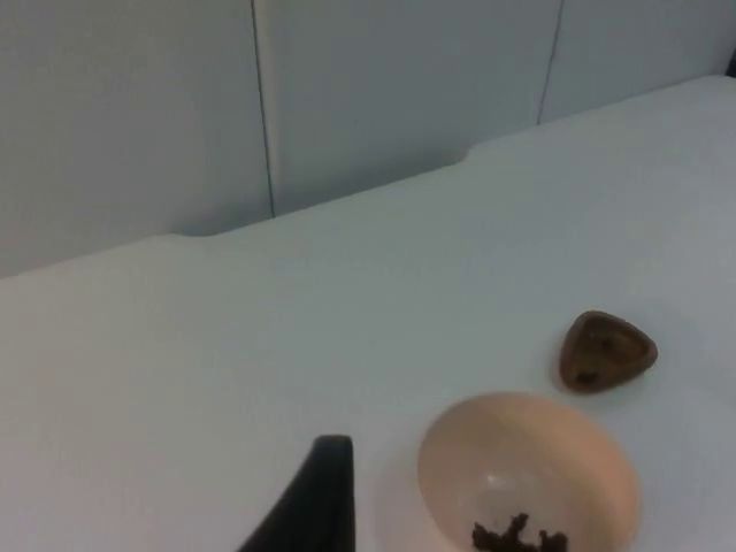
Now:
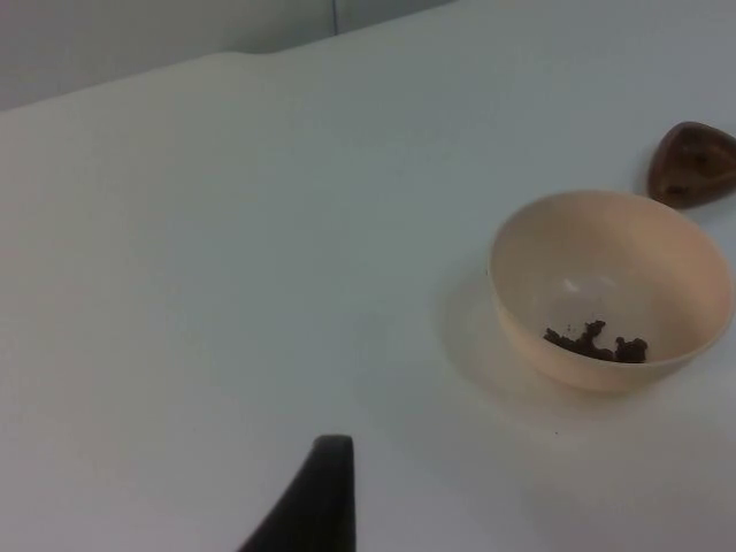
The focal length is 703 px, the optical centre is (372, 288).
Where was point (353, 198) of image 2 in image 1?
[289, 386]
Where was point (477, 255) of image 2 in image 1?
[407, 446]
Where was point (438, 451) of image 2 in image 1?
out of view
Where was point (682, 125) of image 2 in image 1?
[588, 315]
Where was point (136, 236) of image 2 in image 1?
[72, 435]
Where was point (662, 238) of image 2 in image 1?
[573, 437]
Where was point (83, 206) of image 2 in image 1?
[20, 403]
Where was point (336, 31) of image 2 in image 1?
[272, 214]
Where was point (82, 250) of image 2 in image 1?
[17, 452]
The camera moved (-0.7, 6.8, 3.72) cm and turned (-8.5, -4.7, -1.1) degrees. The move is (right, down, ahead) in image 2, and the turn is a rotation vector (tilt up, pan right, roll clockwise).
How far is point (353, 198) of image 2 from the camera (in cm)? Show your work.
In image 1: (289, 386)
Lens distortion: small
With the camera's turn undone = (289, 386) rotated by (8.5, 4.7, 1.1) degrees = (347, 280)
Shift in y = 280 - 198 = 82 px
Pixels from centre = 280 - 288 = -8 px
Depth = (focal length * move down - pixels from centre * move ahead) / shift = (703 * 6.8 - (-8) * 3.72) / 82 = (4780.4 - (-29.76)) / 82 = 4810.16 / 82 = 58.7 cm
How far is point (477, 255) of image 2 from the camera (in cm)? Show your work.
In image 1: (407, 446)
Lens distortion: small
With the camera's turn undone = (407, 446) rotated by (8.5, 4.7, 1.1) degrees = (462, 341)
Shift in y = 341 - 255 = 86 px
Pixels from centre = 341 - 288 = 53 px
Depth = (focal length * move down - pixels from centre * move ahead) / shift = (703 * 6.8 - 53 * 3.72) / 86 = (4780.4 - 197.16) / 86 = 4583.24 / 86 = 53.3 cm
